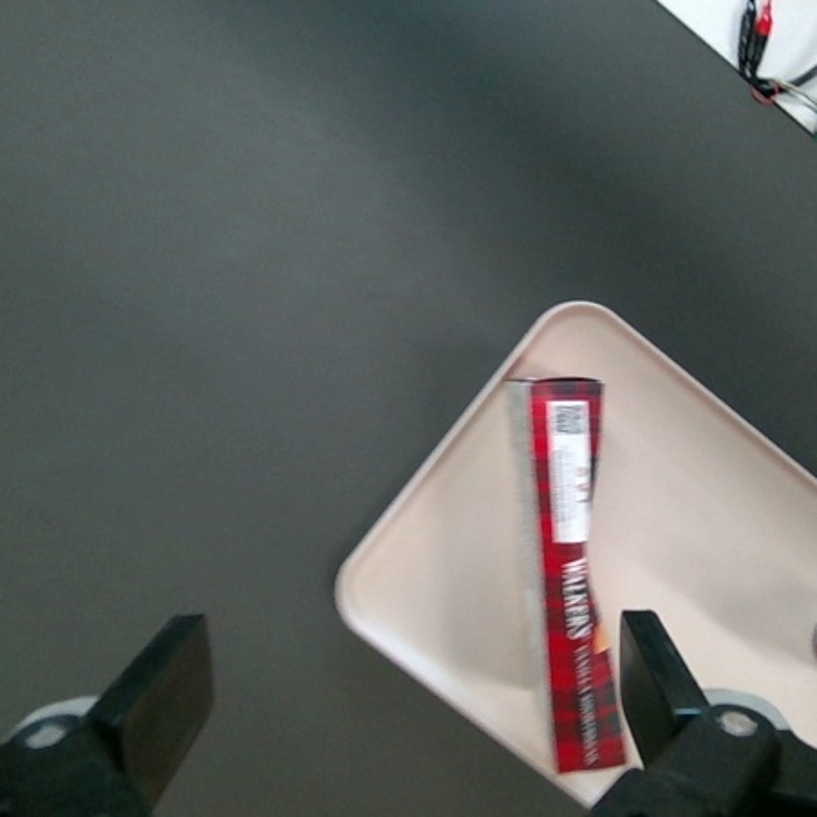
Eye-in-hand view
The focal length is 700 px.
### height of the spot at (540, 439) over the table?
about 0.103 m

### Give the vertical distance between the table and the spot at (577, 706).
about 0.104 m

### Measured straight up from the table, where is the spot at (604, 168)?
about 0.000 m

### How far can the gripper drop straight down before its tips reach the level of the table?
about 0.299 m

